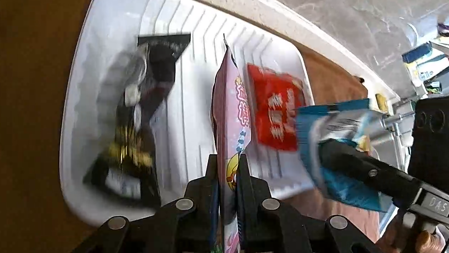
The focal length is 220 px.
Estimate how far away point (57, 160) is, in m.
0.113
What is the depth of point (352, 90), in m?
0.480
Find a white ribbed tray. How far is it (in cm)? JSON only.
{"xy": [126, 8], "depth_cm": 17.7}
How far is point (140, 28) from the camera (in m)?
0.189
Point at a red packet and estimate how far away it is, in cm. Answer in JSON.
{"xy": [279, 95], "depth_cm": 22.2}
